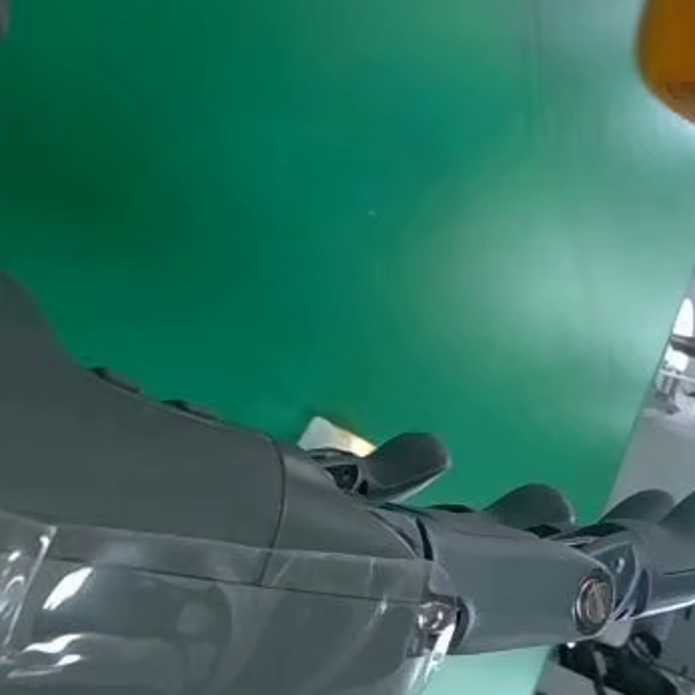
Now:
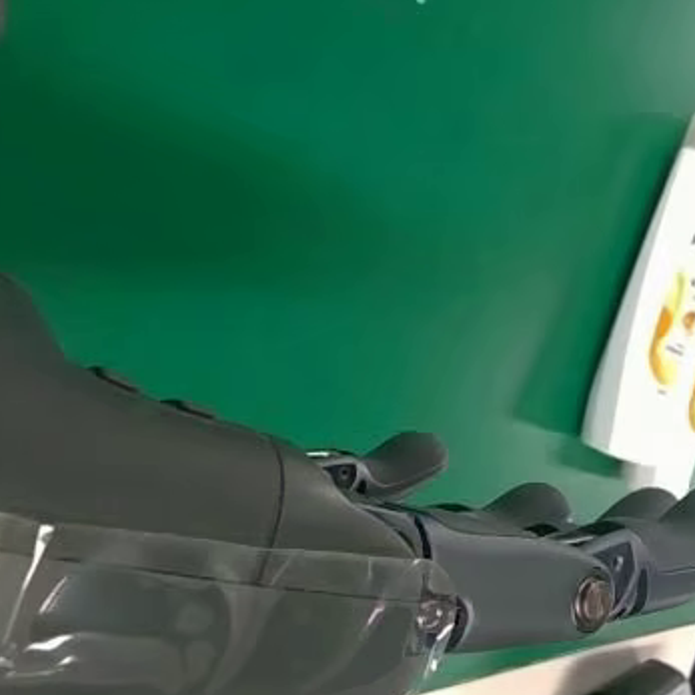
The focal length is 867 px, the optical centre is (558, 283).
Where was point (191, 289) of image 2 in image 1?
out of view
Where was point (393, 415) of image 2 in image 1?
out of view
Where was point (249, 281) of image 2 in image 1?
out of view
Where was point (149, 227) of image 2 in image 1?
out of view
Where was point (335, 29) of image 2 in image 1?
out of view
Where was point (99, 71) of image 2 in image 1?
out of view
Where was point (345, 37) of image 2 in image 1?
out of view
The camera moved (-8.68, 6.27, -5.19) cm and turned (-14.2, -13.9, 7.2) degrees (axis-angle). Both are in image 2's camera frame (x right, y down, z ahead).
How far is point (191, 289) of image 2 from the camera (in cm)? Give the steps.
Same point in image 1: out of view, so can't triangulate
Depth by eye ≈ 27.1 cm
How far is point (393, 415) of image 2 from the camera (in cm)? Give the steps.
Same point in image 1: out of view, so can't triangulate
Depth by eye ≈ 35.8 cm
